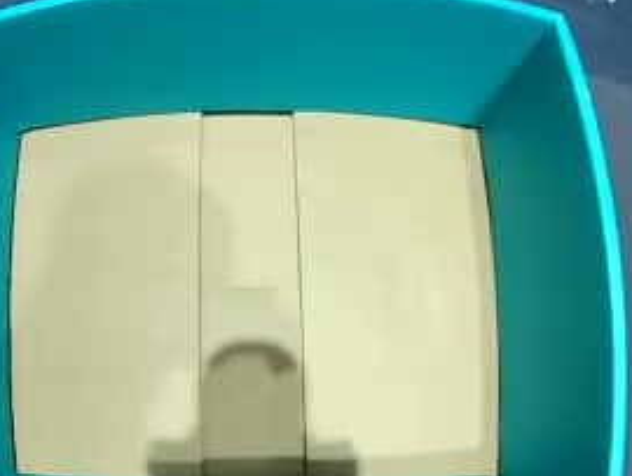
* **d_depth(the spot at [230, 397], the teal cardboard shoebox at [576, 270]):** 2.5 inches
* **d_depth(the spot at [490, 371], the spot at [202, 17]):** 3.1 inches
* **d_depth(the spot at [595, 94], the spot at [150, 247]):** 3.3 inches
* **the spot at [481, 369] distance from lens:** 13.2 inches
